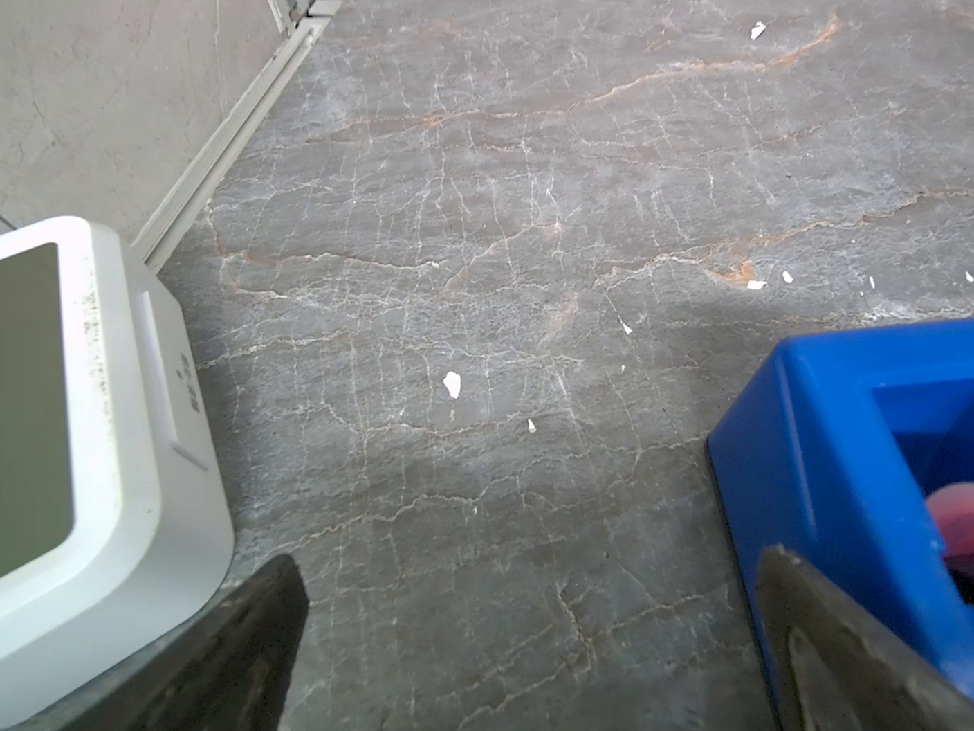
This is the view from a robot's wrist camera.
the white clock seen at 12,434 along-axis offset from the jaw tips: 3.9 cm
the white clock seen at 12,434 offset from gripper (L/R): 14.2 cm to the left
